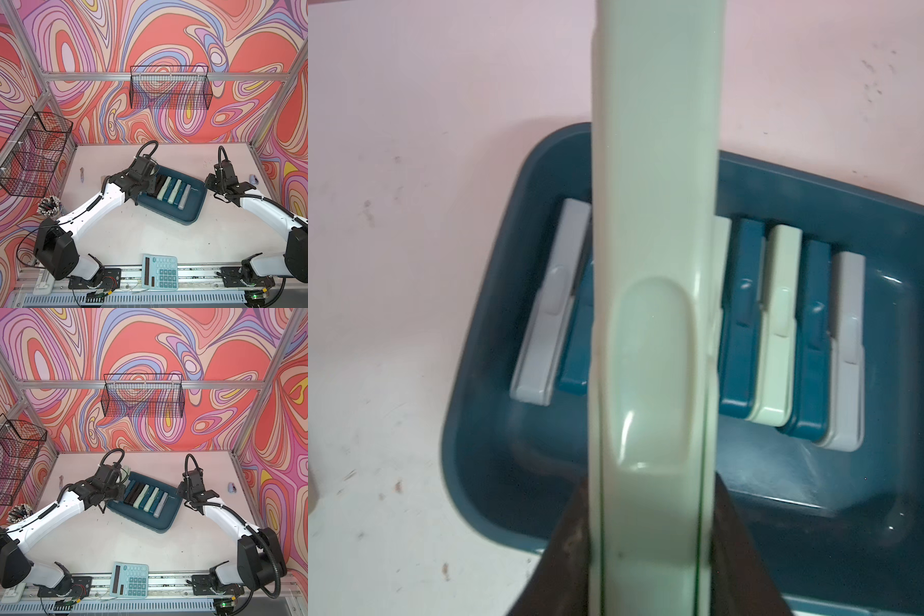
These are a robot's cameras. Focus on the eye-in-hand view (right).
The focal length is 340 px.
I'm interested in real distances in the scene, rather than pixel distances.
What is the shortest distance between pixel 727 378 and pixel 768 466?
0.273 ft

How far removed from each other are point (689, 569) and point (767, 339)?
0.657ft

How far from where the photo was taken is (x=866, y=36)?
0.344 m

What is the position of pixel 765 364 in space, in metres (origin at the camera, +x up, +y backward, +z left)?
(-0.038, -0.242, -0.109)

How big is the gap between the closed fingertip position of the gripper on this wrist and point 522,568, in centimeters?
20.8

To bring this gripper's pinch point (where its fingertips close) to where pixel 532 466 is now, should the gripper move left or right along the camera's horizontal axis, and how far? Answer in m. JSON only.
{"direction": "left", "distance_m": 0.066}

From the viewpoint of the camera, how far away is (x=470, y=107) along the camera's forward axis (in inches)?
12.41

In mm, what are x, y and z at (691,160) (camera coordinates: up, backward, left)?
(25, -62, -14)

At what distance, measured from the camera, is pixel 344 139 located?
30.6 centimetres

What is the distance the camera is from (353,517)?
9.90 inches

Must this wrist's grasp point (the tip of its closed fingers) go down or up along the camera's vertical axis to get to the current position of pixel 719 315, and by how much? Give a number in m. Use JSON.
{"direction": "up", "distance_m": 0.044}

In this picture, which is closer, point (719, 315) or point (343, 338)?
point (719, 315)

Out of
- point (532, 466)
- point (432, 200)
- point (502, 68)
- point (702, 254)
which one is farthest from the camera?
point (502, 68)

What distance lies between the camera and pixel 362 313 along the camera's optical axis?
0.278m

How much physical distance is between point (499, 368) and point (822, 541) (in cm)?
26.1

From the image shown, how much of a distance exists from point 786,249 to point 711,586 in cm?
23.6

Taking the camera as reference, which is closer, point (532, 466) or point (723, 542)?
point (723, 542)

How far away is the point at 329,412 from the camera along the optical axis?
264mm

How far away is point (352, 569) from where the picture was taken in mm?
246

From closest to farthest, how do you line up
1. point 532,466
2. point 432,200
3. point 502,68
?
point 532,466 → point 432,200 → point 502,68

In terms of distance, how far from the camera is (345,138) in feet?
1.004

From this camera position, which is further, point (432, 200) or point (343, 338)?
point (432, 200)

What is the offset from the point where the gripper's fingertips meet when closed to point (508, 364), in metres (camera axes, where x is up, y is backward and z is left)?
(0.012, -0.153, 0.081)

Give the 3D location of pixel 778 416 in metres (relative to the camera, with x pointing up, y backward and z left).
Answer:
(-0.071, -0.236, -0.115)

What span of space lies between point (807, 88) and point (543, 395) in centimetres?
36.5

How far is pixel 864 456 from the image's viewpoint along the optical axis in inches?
10.40

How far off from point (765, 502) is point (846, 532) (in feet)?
0.211
